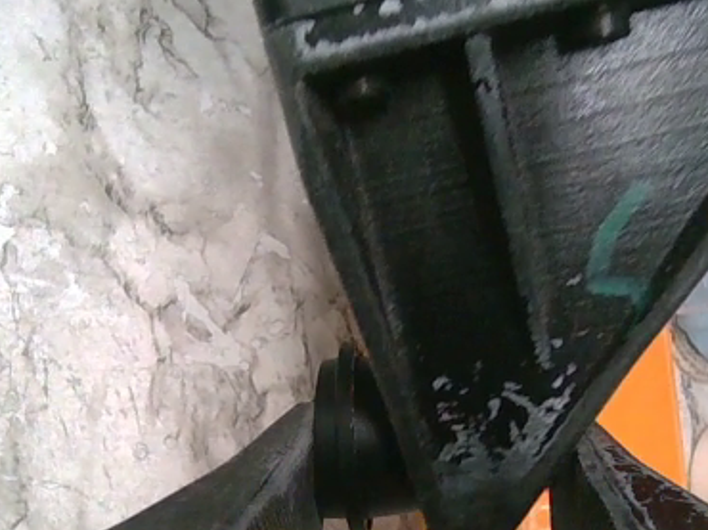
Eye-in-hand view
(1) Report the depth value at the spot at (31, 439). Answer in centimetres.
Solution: 27.7 centimetres
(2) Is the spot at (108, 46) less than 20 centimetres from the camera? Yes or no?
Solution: no
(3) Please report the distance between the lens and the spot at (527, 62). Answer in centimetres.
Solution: 9.4 centimetres
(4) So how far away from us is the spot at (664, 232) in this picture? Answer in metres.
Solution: 0.097 metres
